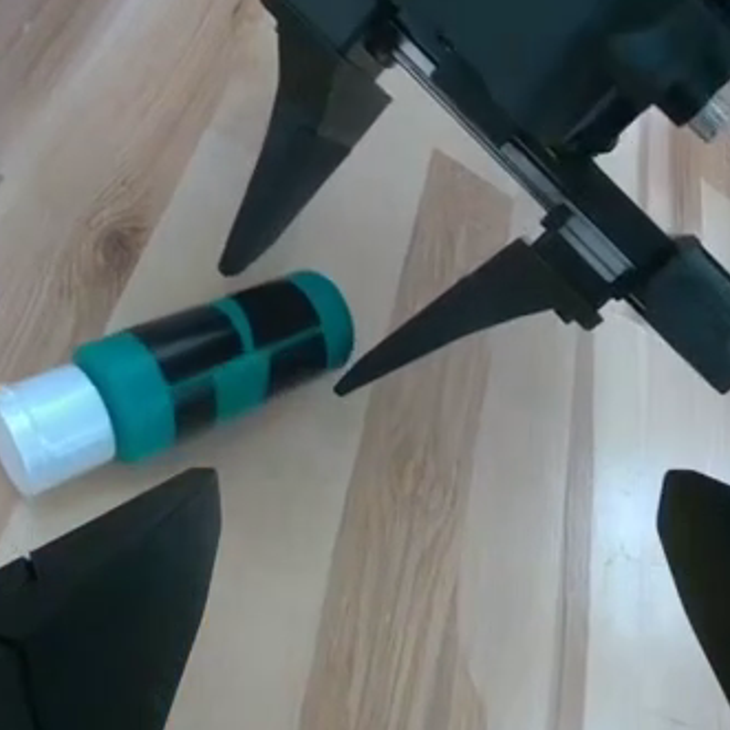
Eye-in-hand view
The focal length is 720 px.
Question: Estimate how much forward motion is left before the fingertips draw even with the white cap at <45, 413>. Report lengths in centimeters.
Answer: 5.6 centimeters from the fingertips.

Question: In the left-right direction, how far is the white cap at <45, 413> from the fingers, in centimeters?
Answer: 9.1 centimeters to the left to line up with the white cap at <45, 413>.

